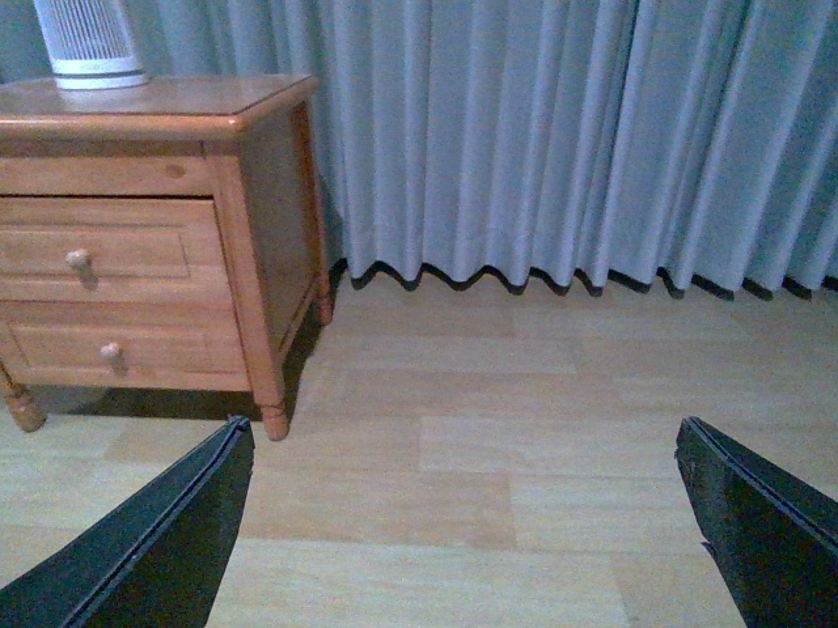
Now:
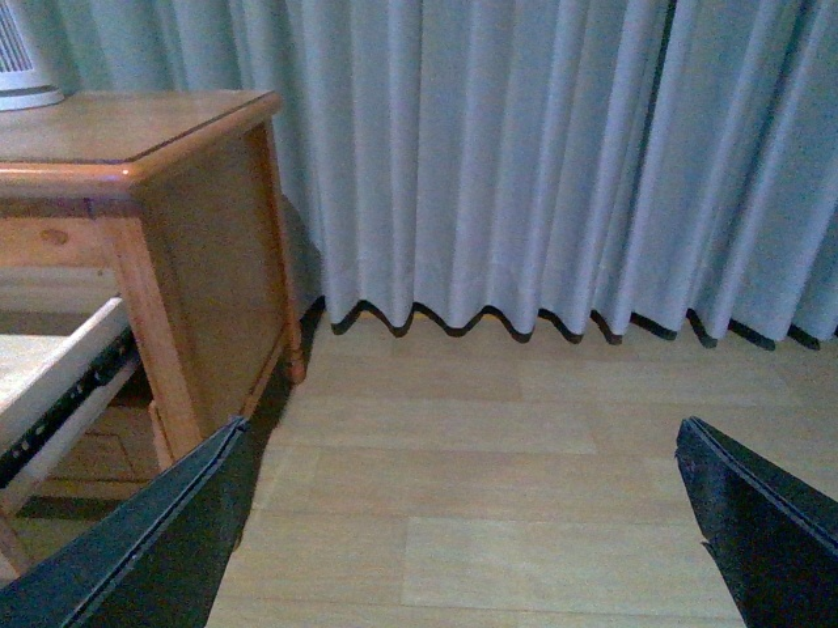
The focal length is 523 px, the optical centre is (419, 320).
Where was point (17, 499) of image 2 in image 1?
moved
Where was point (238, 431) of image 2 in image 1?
on the gripper
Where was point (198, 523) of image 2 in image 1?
on the gripper
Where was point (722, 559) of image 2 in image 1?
on the gripper
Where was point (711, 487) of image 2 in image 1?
on the gripper
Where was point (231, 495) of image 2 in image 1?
on the gripper
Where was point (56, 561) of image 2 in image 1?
on the gripper
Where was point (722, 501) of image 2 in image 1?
on the gripper
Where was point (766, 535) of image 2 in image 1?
on the gripper
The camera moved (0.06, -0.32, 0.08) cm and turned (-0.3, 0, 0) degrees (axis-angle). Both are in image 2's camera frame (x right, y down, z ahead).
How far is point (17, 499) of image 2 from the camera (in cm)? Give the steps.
In image 1: it moved, so can't triangulate
Estimated depth ≈ 37.4 cm
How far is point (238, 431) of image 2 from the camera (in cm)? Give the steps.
In image 1: it moves with the camera, so can't triangulate
Estimated depth ≈ 9.3 cm
